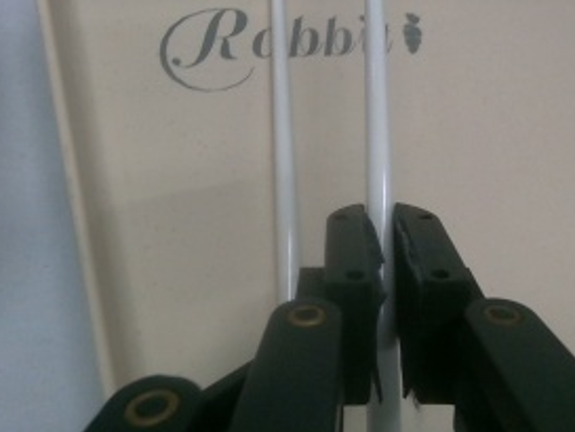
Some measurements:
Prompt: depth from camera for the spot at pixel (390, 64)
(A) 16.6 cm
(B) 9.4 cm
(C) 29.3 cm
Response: A

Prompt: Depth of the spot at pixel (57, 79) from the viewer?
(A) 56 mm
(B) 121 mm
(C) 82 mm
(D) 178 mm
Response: B

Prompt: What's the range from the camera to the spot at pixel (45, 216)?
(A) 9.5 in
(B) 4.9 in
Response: B

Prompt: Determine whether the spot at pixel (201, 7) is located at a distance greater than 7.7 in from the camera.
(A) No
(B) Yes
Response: A

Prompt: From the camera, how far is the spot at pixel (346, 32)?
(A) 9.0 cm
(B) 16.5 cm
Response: B

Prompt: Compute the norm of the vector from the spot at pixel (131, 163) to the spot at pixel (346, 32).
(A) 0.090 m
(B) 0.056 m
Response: A

